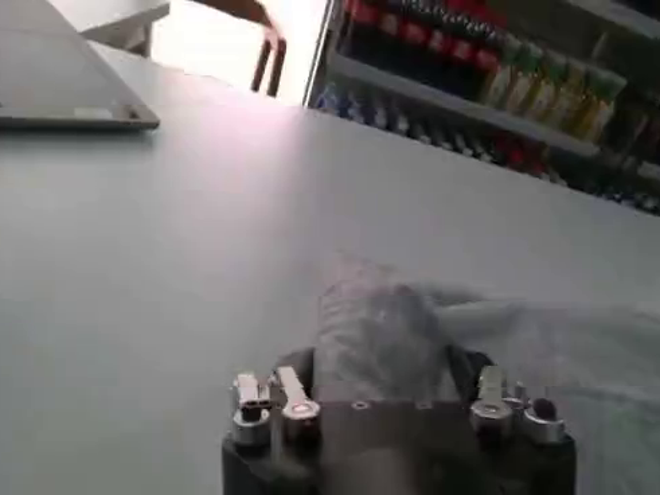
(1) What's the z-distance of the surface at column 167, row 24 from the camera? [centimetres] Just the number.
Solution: 171.2
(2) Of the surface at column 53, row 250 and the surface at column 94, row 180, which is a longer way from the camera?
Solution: surface at column 94, row 180
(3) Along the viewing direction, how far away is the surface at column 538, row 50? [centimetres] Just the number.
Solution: 122.1
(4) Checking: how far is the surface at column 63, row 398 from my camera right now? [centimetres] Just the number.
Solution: 17.7
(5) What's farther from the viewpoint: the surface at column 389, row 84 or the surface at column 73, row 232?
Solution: surface at column 389, row 84
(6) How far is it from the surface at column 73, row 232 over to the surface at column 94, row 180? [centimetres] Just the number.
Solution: 6.1
